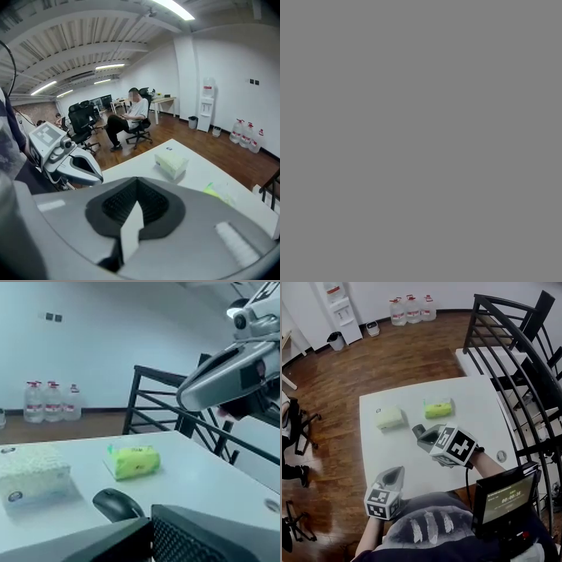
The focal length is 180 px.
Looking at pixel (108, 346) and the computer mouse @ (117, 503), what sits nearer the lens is the computer mouse @ (117, 503).
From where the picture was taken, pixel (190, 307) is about 3.10m away.
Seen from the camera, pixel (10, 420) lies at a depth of 2.02m.
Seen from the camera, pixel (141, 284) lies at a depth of 2.46m.
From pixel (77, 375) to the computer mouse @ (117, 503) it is 2.44m.
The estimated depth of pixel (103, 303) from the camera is 2.29m.
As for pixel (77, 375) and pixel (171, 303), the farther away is pixel (171, 303).
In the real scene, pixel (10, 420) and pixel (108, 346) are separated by 1.74m, point to point.
